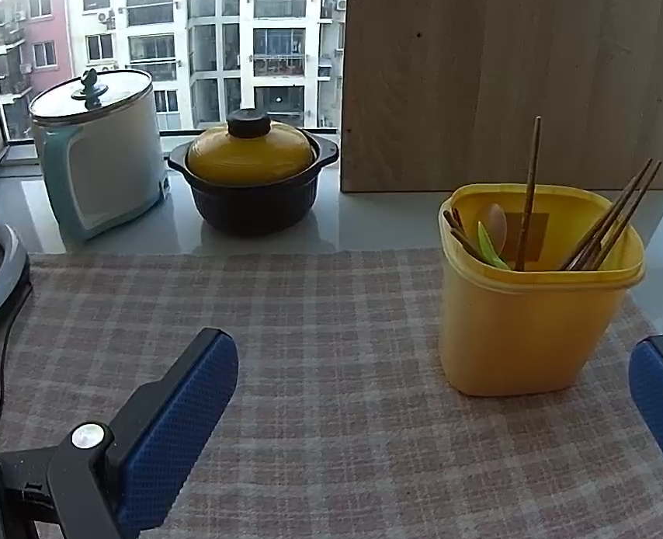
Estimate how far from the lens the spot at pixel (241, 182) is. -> Maybe 0.493 metres.
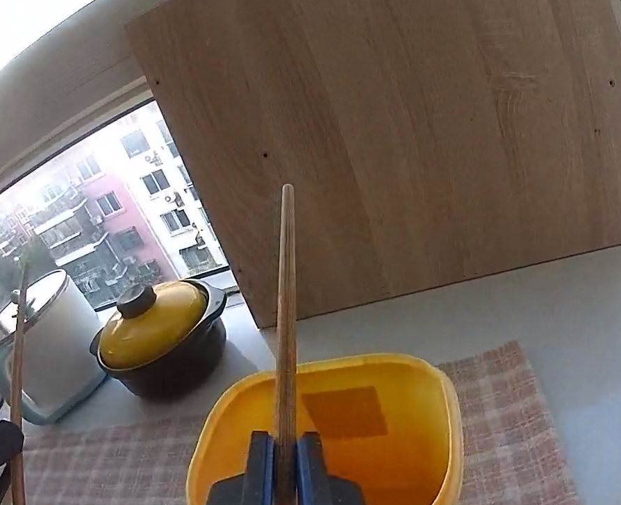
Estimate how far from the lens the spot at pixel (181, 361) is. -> Maybe 0.447 metres.
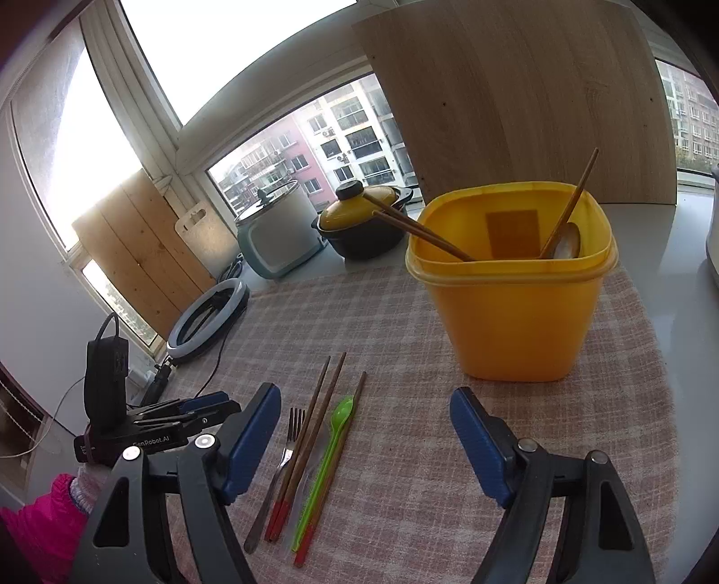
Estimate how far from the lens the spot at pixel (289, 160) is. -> Maybe 0.620 metres.
